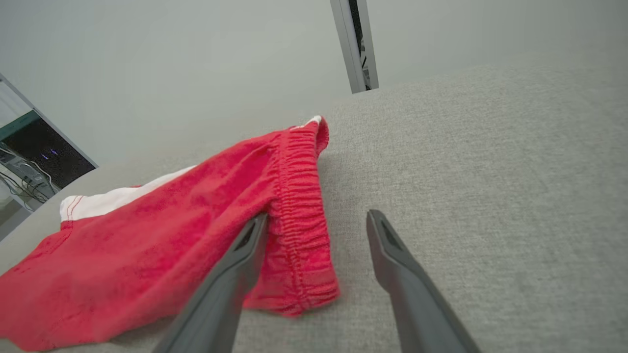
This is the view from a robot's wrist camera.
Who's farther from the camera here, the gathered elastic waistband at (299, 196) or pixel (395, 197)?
Pixel (395, 197).

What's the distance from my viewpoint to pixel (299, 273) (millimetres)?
About 107 millimetres from the camera.

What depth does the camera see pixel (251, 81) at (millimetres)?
I'd say 601 millimetres.

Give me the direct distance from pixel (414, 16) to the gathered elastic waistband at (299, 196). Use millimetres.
Around 542 millimetres, point to point.

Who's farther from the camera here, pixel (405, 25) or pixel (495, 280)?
Pixel (405, 25) is farther.

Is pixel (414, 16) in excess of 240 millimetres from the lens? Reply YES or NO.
YES

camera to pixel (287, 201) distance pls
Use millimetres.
110 millimetres from the camera.

